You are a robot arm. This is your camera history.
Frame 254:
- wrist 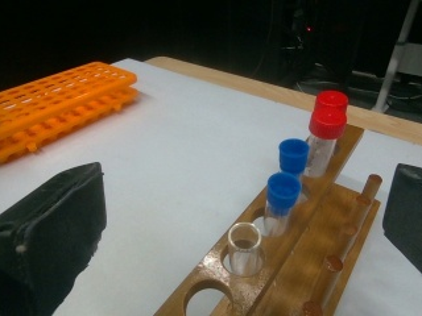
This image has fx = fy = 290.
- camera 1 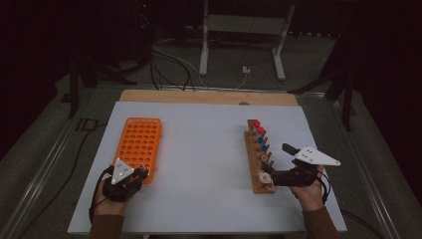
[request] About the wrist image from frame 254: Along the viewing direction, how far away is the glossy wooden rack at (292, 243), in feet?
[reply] 0.5
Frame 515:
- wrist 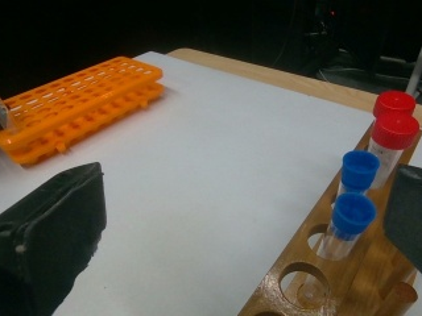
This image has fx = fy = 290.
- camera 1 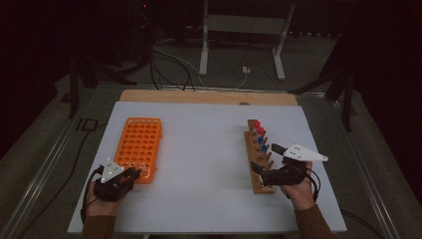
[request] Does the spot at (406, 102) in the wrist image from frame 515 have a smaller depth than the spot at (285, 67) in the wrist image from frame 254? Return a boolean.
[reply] true
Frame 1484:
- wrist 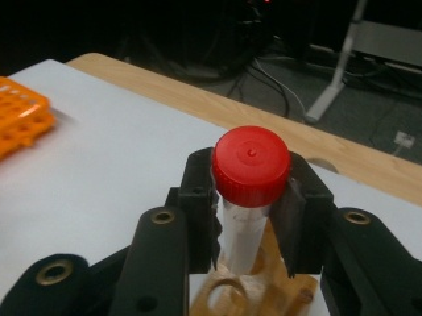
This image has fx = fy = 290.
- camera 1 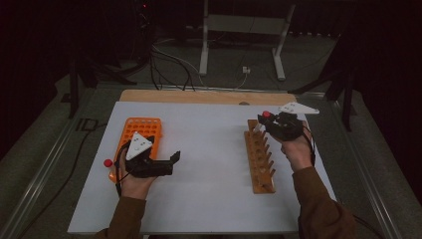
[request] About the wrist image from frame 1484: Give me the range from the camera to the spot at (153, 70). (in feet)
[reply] 5.4
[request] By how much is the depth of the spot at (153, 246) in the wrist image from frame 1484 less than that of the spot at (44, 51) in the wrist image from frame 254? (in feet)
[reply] 3.1
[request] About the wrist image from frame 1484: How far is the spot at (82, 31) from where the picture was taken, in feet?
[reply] 4.2
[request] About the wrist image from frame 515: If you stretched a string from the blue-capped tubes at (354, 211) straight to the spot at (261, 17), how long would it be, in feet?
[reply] 5.1
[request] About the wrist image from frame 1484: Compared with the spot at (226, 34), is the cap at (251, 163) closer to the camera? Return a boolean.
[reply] true
